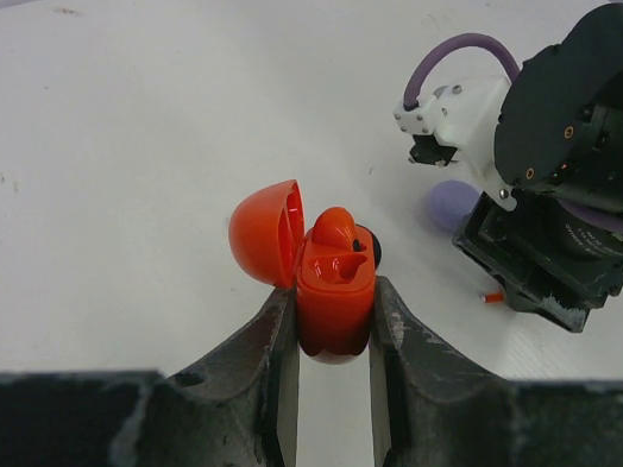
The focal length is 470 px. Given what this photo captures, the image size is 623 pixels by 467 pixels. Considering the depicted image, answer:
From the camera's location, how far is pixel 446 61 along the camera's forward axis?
52.1 centimetres

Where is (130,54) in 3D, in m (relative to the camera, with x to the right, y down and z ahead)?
(-0.187, -0.186, 0.488)

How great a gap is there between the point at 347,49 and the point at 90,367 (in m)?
0.406

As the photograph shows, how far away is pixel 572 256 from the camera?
248mm

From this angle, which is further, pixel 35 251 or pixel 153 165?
pixel 153 165

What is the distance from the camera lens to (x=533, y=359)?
1.091 ft

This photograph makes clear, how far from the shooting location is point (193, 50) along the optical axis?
1.637 feet

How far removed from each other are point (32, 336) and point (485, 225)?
30.2cm

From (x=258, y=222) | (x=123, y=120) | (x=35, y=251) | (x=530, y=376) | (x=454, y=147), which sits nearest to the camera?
(x=258, y=222)

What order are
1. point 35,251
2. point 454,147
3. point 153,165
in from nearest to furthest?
point 454,147
point 35,251
point 153,165

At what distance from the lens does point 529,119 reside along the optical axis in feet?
0.557

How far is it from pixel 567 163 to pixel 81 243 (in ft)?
1.109

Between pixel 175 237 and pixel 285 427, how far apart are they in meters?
0.292

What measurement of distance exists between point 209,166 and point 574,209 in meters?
0.301

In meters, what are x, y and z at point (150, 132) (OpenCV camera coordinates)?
(-0.146, -0.092, 0.431)

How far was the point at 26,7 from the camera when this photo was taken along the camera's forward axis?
1.694ft

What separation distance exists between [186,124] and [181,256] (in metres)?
0.142

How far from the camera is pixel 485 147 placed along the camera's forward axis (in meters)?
0.239

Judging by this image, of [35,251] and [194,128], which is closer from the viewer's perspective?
[35,251]

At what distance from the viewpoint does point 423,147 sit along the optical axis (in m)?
0.261

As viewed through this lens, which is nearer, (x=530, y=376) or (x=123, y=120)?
(x=530, y=376)

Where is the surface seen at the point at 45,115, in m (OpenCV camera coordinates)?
(-0.241, -0.107, 0.433)

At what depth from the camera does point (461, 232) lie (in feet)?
0.875
